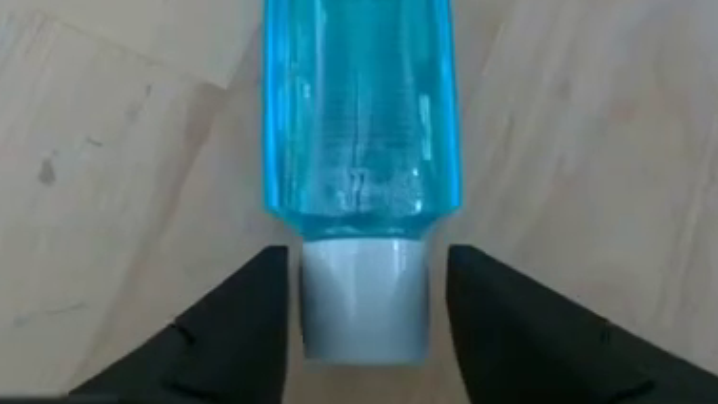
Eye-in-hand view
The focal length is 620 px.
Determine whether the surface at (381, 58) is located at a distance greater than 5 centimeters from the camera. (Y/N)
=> Y
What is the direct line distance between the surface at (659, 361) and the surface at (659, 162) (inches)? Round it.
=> 3 inches
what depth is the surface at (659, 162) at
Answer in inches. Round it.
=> 5 inches
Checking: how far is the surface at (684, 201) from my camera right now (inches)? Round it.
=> 5 inches
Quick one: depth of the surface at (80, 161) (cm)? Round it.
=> 12 centimeters
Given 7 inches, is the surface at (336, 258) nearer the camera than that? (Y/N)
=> Y
